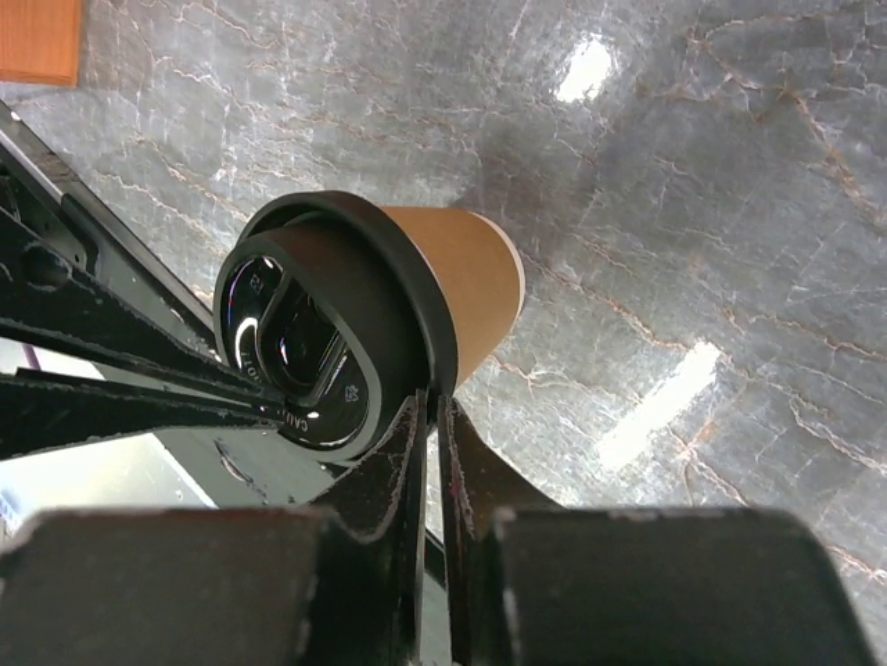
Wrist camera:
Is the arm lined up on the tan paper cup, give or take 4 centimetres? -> Yes.
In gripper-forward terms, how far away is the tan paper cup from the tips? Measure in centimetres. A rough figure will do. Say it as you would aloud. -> Five centimetres.
